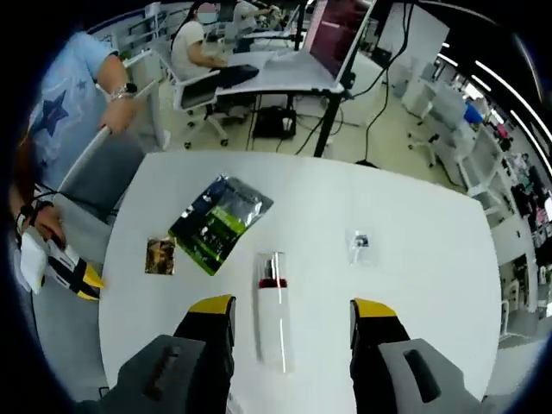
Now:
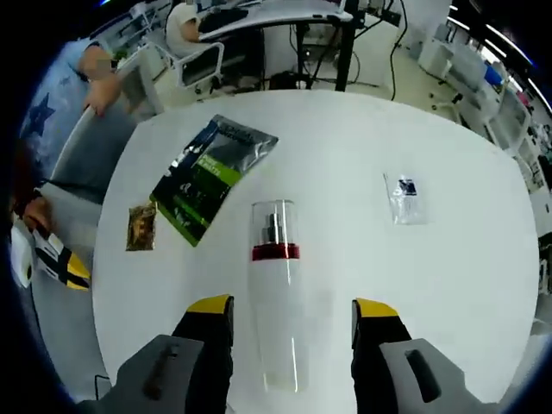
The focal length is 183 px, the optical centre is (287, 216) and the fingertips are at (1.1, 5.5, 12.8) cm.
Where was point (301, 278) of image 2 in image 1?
[289, 301]
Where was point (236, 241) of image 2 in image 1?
[243, 275]
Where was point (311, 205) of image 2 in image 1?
[295, 253]
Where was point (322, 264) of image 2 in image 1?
[302, 293]
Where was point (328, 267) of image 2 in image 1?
[306, 295]
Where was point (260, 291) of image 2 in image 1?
[260, 308]
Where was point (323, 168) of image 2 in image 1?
[304, 227]
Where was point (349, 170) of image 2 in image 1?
[322, 228]
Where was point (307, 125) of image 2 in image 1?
[294, 191]
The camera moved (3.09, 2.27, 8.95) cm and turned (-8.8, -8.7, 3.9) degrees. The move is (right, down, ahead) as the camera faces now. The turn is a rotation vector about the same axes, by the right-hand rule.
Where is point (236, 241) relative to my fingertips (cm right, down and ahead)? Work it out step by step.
In image 1: (243, 275)
Lens distortion: small
With the camera's turn undone = (243, 275) rotated by (8.8, 8.7, -3.9) degrees = (276, 246)
Parallax in x = 276 - 236 = 40 px
Pixels from centre = 276 - 287 = -11 px
Depth = (focal length × move right - pixels from centre × move ahead) / parallax = (183 × 3.09 - (-11) × 8.95) / 40 = (565.47 - (-98.45)) / 40 = 663.92 / 40 = 16.6 cm
Right of the camera ≈ -4.8 cm
Down from the camera ≈ 2.4 cm
Offset = (right, down, depth) - fingertips = (-4.8, 2.4, 16.6) - (1.1, 5.5, 12.8) = (-5.9, -3.1, 3.8) cm
Would the fingertips close on that exact spot? no
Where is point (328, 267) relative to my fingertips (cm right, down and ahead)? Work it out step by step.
In image 1: (306, 295)
Lens distortion: small
With the camera's turn undone = (306, 295) rotated by (8.8, 8.7, -3.9) degrees = (337, 263)
Parallax in x = 337 - 328 = 9 px, too small to triangulate
Depth by eye ≈ 16.3 cm
Right of the camera ≈ 3.8 cm
Down from the camera ≈ 4.8 cm
Offset = (right, down, depth) - fingertips = (3.8, 4.8, 16.3) - (1.1, 5.5, 12.8) = (2.7, -0.7, 3.5) cm
Would the fingertips close on that exact spot? no
